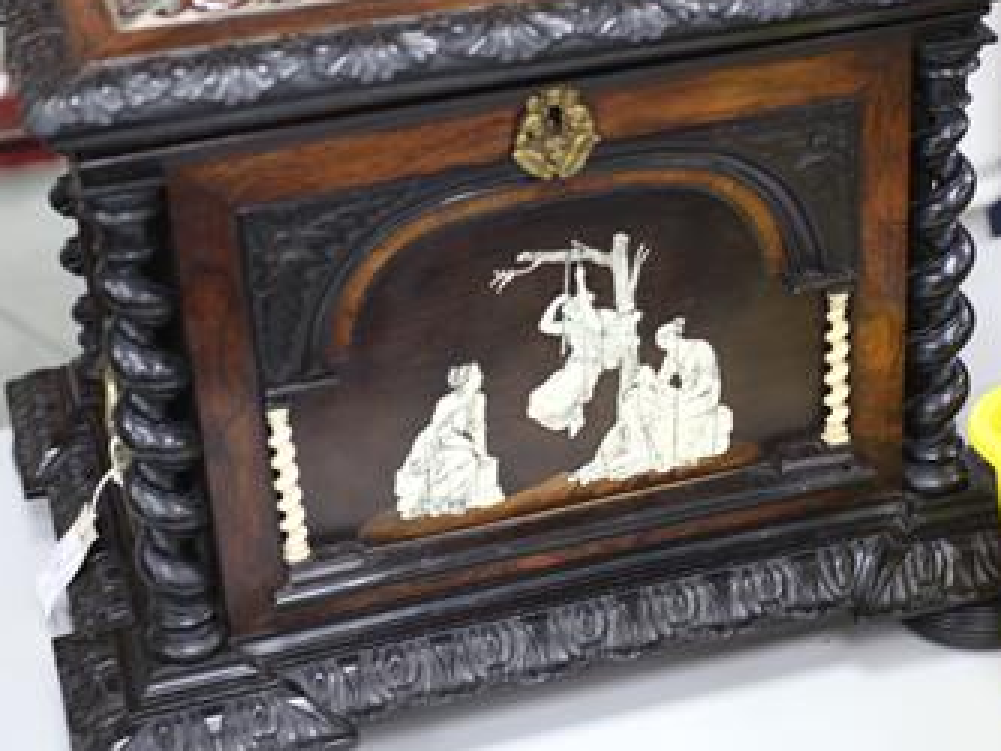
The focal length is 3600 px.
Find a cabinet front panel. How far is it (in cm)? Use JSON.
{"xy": [542, 325], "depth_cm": 147.0}
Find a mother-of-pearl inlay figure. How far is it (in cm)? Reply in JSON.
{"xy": [581, 355], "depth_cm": 148.4}
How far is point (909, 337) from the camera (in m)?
1.536
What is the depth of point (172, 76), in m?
1.360
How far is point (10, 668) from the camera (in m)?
1.571
